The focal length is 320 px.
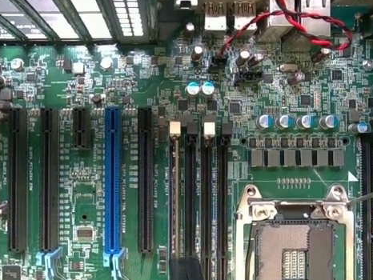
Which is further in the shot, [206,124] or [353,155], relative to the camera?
[353,155]

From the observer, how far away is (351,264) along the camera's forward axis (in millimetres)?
209

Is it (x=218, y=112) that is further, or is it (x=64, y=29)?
(x=218, y=112)

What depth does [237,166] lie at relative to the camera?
0.679 feet

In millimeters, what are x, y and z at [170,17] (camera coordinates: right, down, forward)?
(-11, -78, 202)

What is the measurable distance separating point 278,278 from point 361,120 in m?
0.115

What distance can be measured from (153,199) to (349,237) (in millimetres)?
129

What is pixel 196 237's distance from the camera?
201 mm

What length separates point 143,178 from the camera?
0.198 metres

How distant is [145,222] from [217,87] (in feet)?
0.324

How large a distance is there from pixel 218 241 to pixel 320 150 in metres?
0.088

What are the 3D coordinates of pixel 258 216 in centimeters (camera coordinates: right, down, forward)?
(4.6, 4.9, 20.3)

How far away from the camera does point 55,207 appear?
19.4cm

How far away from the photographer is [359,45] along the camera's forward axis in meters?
0.217

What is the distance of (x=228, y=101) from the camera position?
0.209 metres

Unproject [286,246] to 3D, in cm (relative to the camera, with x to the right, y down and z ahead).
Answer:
(6.4, 6.9, 20.6)

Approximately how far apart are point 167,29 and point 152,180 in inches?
3.88

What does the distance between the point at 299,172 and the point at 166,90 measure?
0.333 feet

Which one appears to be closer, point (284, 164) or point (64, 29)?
point (64, 29)

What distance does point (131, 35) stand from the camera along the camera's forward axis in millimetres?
191

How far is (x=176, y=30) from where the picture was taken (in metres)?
0.208
